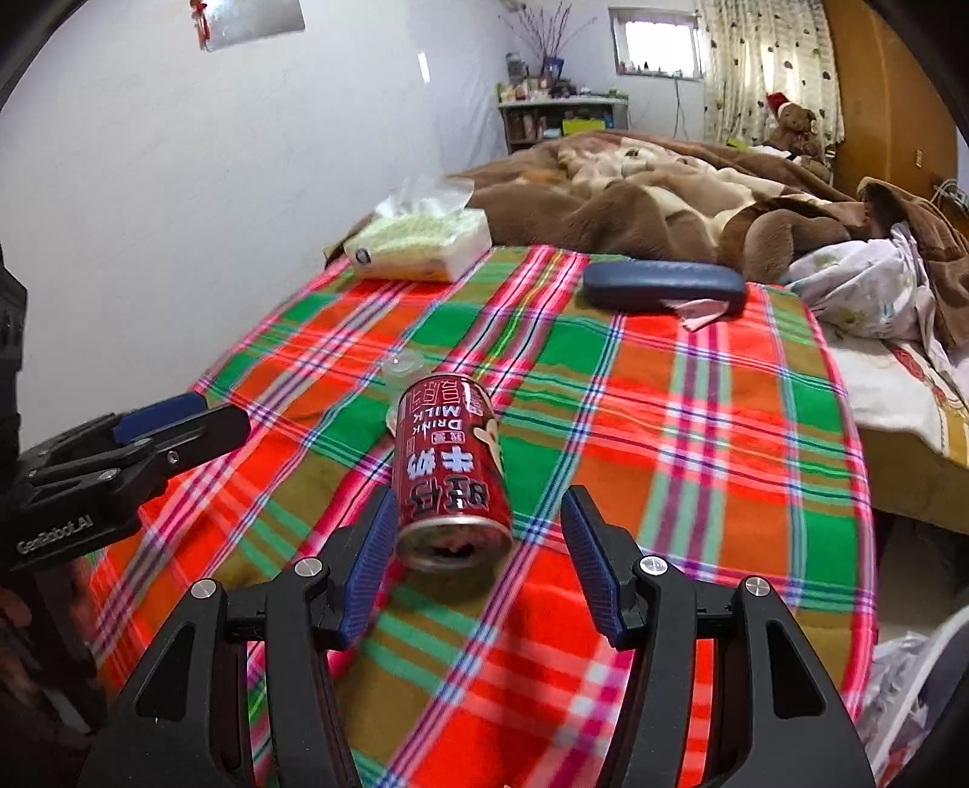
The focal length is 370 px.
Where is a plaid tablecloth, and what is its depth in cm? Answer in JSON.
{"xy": [667, 425], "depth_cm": 19.3}
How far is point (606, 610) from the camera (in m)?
0.07
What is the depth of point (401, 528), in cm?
12.9
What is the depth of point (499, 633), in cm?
13.4
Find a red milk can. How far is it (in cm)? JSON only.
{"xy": [452, 470], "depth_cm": 13.9}
